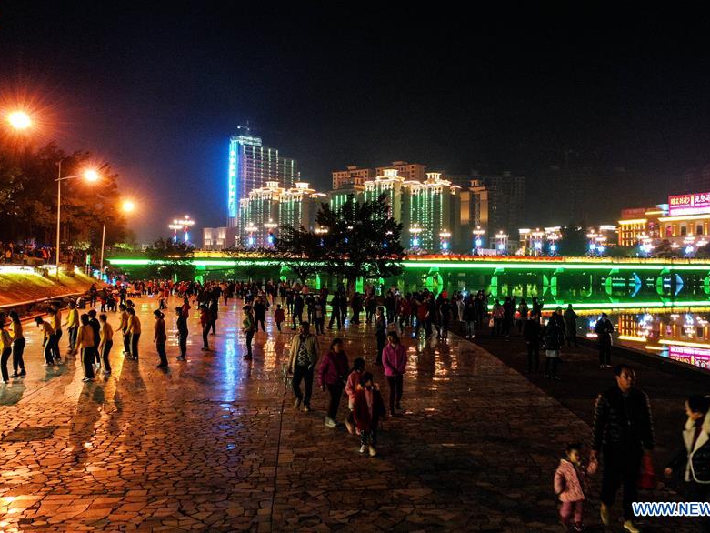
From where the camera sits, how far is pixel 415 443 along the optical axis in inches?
331

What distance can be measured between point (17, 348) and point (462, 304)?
47.7ft

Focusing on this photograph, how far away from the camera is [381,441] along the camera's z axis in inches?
335

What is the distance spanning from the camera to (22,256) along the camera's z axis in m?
42.7

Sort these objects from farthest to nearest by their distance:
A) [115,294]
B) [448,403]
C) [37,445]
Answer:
[115,294]
[448,403]
[37,445]

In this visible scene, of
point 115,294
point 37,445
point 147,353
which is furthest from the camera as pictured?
point 115,294

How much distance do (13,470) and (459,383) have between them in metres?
8.50

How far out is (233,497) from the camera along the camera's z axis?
21.1ft

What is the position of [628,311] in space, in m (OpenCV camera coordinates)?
(23.61, 3.89, 49.74)

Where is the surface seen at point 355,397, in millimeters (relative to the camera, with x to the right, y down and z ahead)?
(2, 1771, 7845)

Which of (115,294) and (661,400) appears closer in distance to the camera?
(661,400)

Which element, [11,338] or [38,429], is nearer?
[38,429]

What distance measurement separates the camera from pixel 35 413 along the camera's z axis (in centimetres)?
1006

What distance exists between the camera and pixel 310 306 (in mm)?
21882

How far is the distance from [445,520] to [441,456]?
2024 millimetres

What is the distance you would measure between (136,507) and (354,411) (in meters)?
2.90

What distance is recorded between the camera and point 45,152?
5132 centimetres

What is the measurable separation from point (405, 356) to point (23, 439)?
19.3 feet

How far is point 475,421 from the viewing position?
9.59 metres

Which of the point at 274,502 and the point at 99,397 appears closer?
the point at 274,502

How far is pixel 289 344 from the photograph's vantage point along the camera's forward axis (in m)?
18.9

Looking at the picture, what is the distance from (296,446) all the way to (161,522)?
2.65m

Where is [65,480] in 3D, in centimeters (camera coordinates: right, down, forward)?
(-343, 253, 695)
